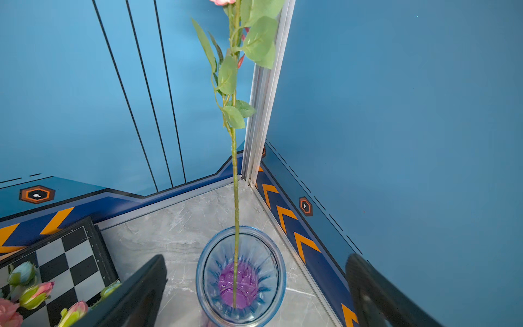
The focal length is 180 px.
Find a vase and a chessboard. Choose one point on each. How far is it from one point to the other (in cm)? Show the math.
Vase: pixel (262, 275), depth ≈ 22.4 cm
Chessboard: pixel (69, 257), depth ≈ 34.5 cm
Difference in the image plane ≈ 36.0 cm
Depth difference = 34.5 - 22.4 = 12.1 cm
Total distance = √(difference in the image plane² + depth difference²) = √(36.0² + 12.1²) = 38.0 cm
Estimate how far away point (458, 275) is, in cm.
21.1
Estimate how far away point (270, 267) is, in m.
0.224
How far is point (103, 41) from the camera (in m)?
0.263
